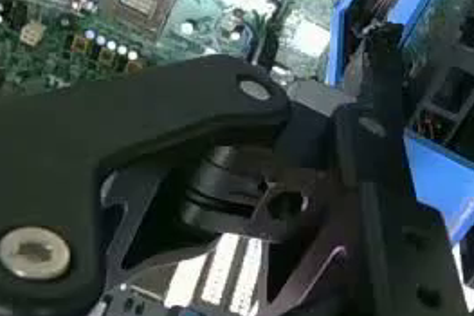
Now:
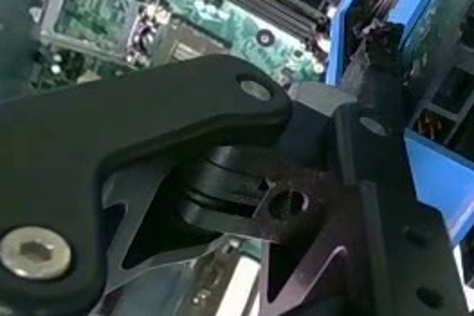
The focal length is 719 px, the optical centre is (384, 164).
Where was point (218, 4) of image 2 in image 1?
out of view
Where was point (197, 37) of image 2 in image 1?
out of view
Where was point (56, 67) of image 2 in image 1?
out of view
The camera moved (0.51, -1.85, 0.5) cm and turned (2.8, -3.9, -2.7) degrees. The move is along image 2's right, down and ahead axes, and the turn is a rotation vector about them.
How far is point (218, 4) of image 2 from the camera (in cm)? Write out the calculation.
Match in image 1: out of view, so can't triangulate
Depth ≈ 44.6 cm
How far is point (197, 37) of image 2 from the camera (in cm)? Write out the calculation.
Match in image 1: out of view, so can't triangulate
Depth ≈ 46.0 cm
